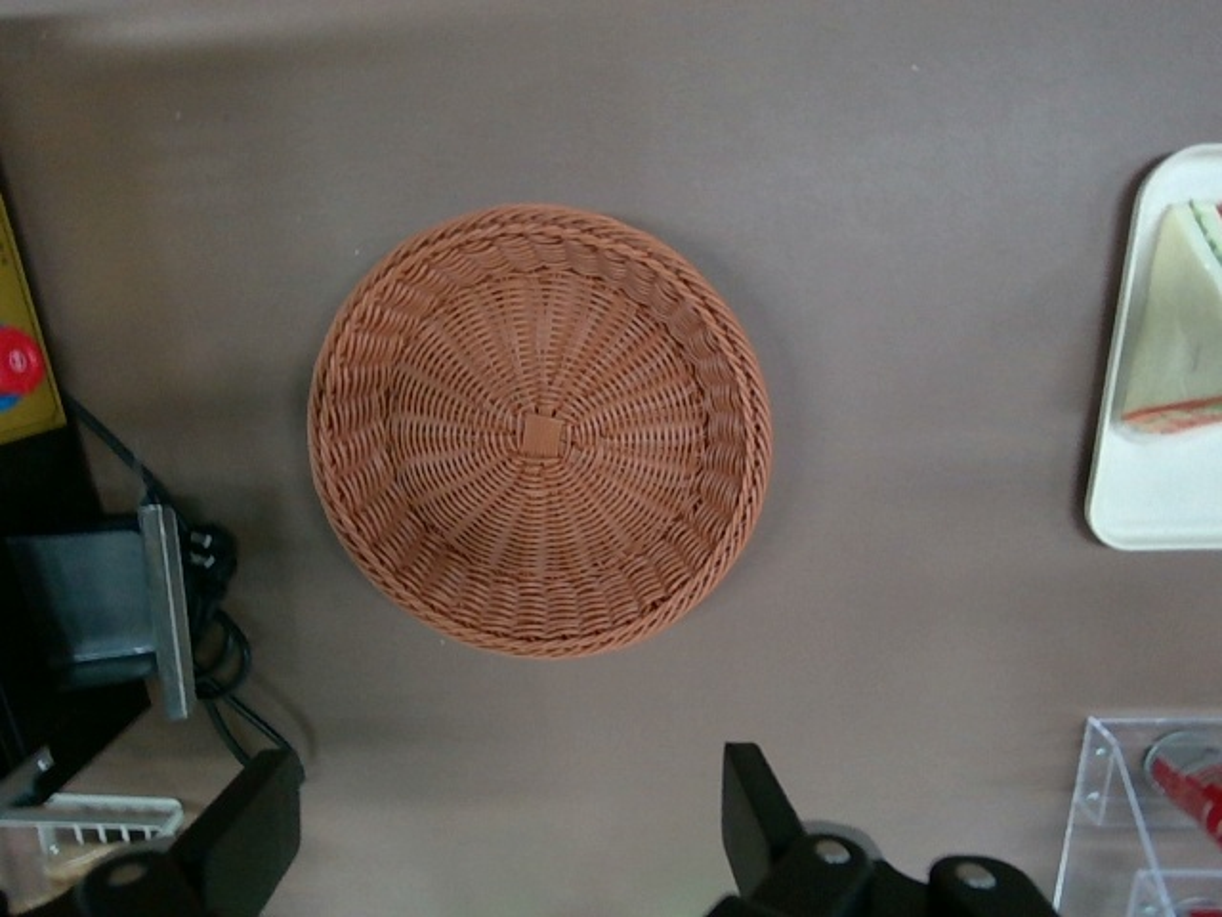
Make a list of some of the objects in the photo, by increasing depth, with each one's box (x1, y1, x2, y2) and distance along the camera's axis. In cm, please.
1. sandwich: [1121, 201, 1222, 434]; 48.6 cm
2. yellow box with red button: [0, 199, 65, 443]; 48.9 cm
3. brown wicker basket: [309, 206, 771, 657]; 51.0 cm
4. white rectangular plate: [1086, 143, 1222, 550]; 51.8 cm
5. clear plastic container: [1054, 718, 1222, 917]; 59.9 cm

